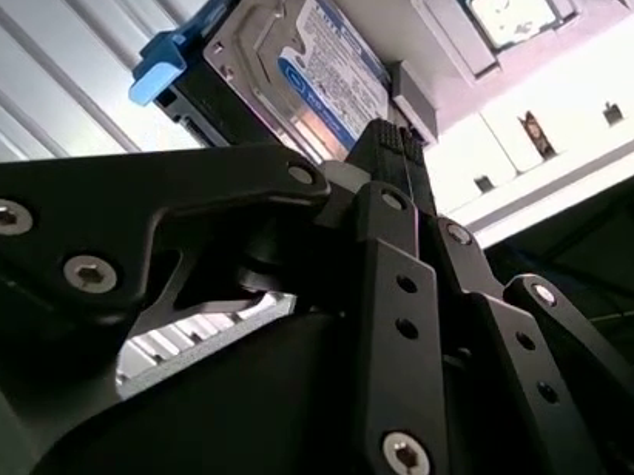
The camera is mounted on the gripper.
> how far away is the point at 582,262 from the camera in this shot
1.320 m
> What's the distance to the disk at 261,53 from the camera position?
0.191 m
> How far is the point at 622,266 from where the picture was taken?
1.315 m
> Who's farther from the camera here, the point at 323,148 or the point at 122,5?
The point at 122,5
> Find the distance between the disk at 261,53 and the point at 11,150.
0.246 m
> Tell me which of the point at 11,150 and the point at 150,318 sits nearer to the lens.
The point at 150,318
> How far is the point at 80,164 from where the picture was taken?
0.088 m
